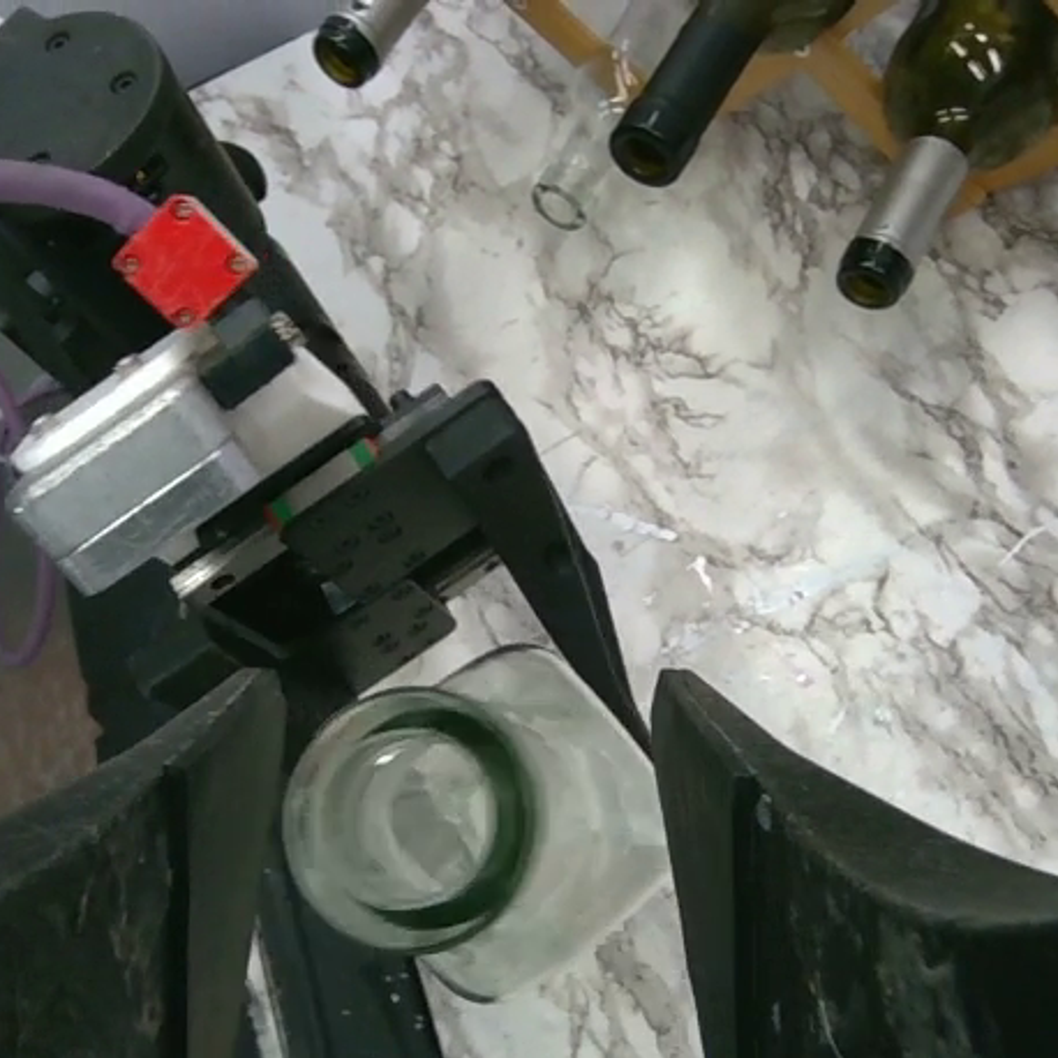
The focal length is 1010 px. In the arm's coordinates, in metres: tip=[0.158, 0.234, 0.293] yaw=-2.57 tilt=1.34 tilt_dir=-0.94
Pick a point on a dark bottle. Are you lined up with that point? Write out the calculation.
Dark bottle: at (703, 70)
Spot straight below the gripper: (671, 919)
Error right in the picture ≈ 0.050 m
Error up in the picture ≈ 0.268 m
Picture right, in the arm's axes = (cos(yaw), sin(yaw)) = (cos(-2.57), sin(-2.57)) = (-0.841, -0.541)
Picture up, in the arm's axes = (-sin(yaw), cos(yaw)) = (0.541, -0.841)
Move = error right * picture right + error up * picture up = 0.050 * (-0.841, -0.541) + 0.268 * (0.541, -0.841) = (0.103, -0.252) m
Target = tip + move = (0.158, 0.234) + (0.103, -0.252) = (0.261, -0.018) m
Length of the move = sqrt(0.103^2 + (-0.252)^2) = 0.272 m
Lined up (within 0.02 m)? 0.272 >= 0.02, so no
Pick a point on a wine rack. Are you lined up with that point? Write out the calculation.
Wine rack: at (832, 68)
Spot straight below the gripper: (671, 919)
Error right in the picture ≈ 0.108 m
Error up in the picture ≈ 0.340 m
Picture right, in the arm's axes = (cos(yaw), sin(yaw)) = (cos(-2.57), sin(-2.57)) = (-0.841, -0.541)
Picture up, in the arm's axes = (-sin(yaw), cos(yaw)) = (0.541, -0.841)
Move = error right * picture right + error up * picture up = 0.108 * (-0.841, -0.541) + 0.340 * (0.541, -0.841) = (0.093, -0.344) m
Target = tip + move = (0.158, 0.234) + (0.093, -0.344) = (0.251, -0.110) m
Length of the move = sqrt(0.093^2 + (-0.344)^2) = 0.356 m
Lined up (within 0.02 m)? 0.356 >= 0.02, so no
